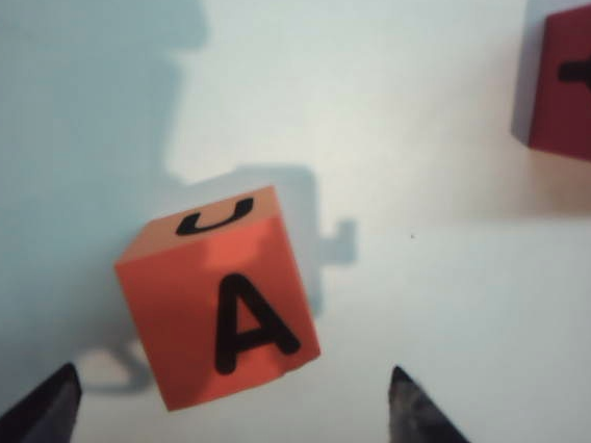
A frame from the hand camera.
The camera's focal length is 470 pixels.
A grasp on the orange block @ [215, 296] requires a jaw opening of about 5 centimeters.
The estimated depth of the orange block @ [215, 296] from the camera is 14 centimeters.
